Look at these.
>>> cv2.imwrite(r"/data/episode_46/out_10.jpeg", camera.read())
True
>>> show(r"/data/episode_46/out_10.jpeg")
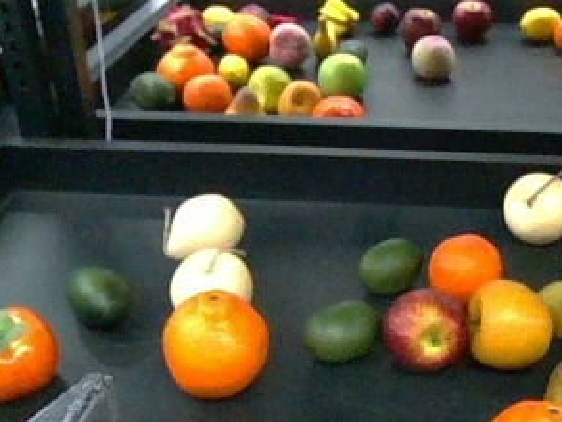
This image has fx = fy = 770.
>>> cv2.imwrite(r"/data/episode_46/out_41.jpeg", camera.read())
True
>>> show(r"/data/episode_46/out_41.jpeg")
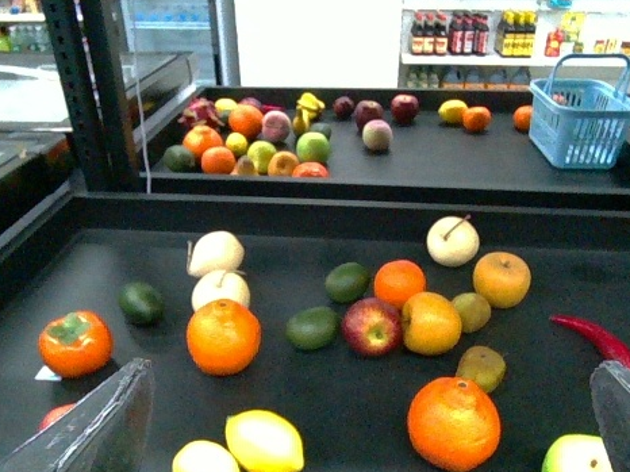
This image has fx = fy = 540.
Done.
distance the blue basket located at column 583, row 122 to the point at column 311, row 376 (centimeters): 102.6
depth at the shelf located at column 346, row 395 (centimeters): 67.4
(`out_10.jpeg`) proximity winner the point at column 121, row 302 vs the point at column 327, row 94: point at column 121, row 302
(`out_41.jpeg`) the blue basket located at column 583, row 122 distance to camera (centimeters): 132.7
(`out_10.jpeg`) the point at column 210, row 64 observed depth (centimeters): 147.5
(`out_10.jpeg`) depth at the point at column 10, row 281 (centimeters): 91.9
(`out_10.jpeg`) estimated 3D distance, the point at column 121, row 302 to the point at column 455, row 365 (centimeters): 34.8
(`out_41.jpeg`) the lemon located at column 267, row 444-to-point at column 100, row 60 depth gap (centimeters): 43.8
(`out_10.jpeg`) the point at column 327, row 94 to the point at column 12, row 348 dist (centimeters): 85.2
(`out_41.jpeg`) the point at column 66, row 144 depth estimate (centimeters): 112.8
